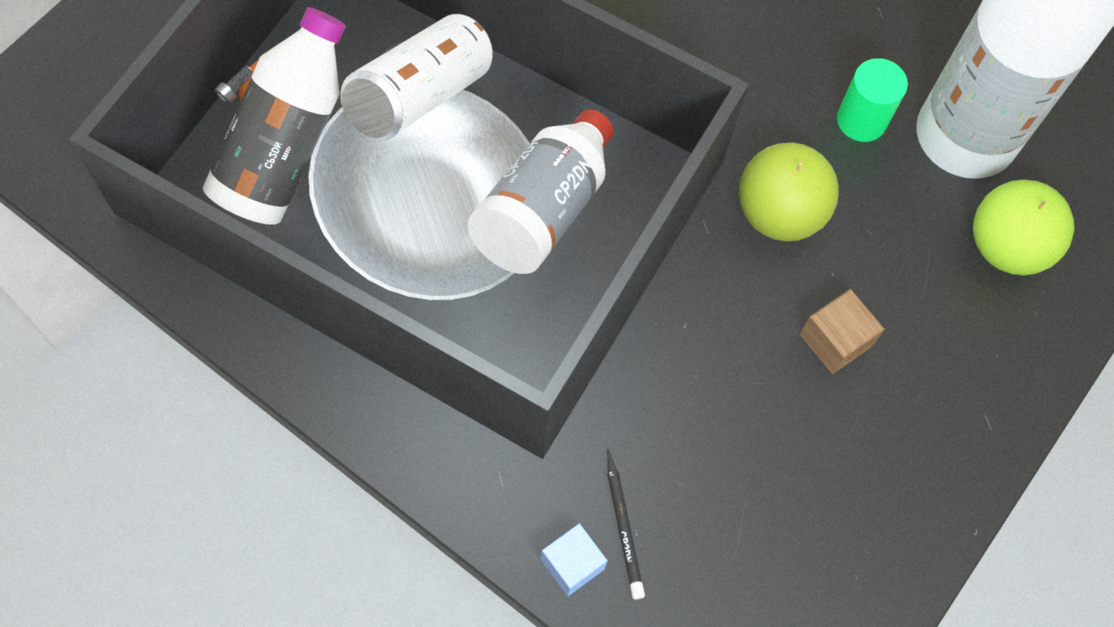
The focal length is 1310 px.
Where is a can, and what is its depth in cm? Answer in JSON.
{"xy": [415, 77], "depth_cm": 93.5}
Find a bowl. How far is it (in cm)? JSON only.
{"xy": [414, 196], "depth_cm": 102.1}
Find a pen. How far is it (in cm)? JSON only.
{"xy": [625, 530], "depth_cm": 96.7}
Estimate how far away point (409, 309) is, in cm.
103.3
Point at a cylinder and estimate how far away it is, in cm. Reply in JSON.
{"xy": [871, 99], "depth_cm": 105.5}
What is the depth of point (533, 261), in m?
0.929
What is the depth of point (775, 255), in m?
1.067
